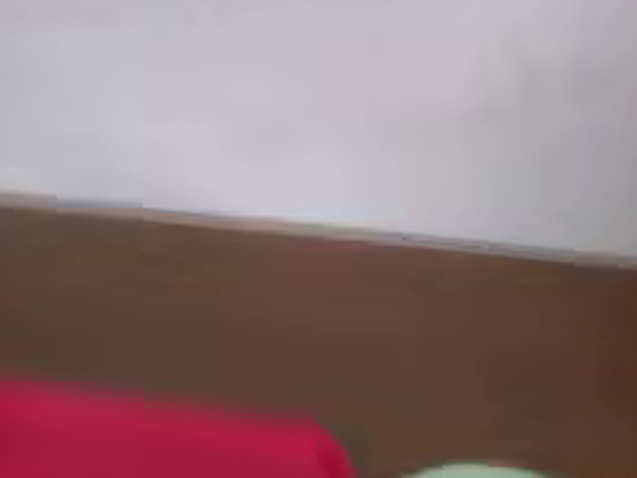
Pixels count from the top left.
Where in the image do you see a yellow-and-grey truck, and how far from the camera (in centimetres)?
I can't tell, because I don't see any yellow-and-grey truck.
